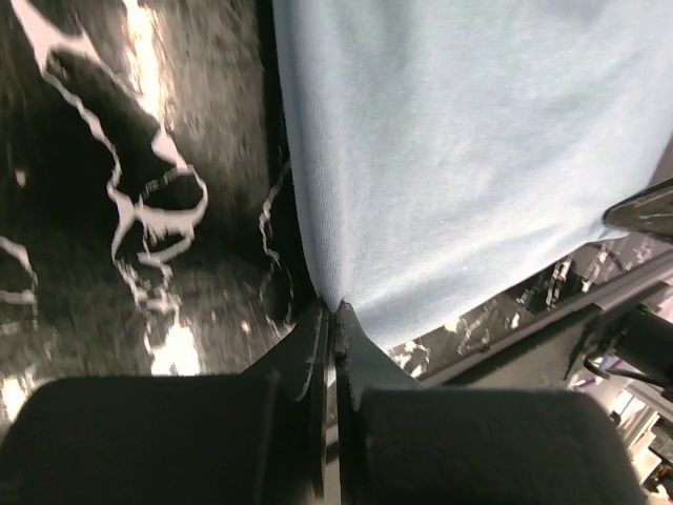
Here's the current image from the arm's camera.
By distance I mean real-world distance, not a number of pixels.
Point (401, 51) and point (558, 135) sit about four inches from each other.
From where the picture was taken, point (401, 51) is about five inches away.
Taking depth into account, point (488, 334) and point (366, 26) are nine inches apart.
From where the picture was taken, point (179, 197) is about five inches away.
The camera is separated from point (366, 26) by five inches.
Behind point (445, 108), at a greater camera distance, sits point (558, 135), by two inches.
